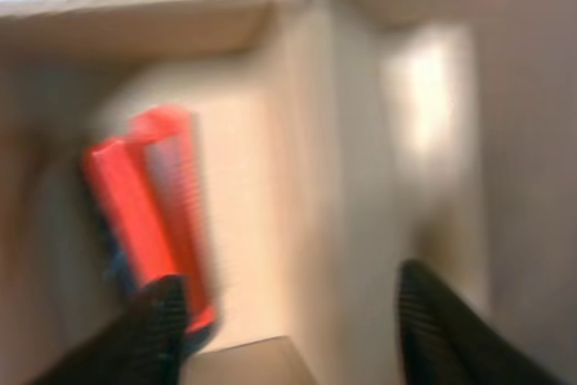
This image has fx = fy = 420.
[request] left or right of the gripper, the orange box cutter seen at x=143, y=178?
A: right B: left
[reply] B
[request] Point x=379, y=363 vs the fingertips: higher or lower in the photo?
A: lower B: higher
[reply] A
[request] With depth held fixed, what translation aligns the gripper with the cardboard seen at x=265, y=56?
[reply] left 0.9 cm / up 1.9 cm
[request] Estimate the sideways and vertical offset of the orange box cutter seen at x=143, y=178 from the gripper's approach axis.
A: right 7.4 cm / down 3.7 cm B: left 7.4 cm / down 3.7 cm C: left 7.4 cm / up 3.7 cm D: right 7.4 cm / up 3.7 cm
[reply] B
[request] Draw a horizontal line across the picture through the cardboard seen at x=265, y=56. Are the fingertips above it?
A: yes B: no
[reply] B
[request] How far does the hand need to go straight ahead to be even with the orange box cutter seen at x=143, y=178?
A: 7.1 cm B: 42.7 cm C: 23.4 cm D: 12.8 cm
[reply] D
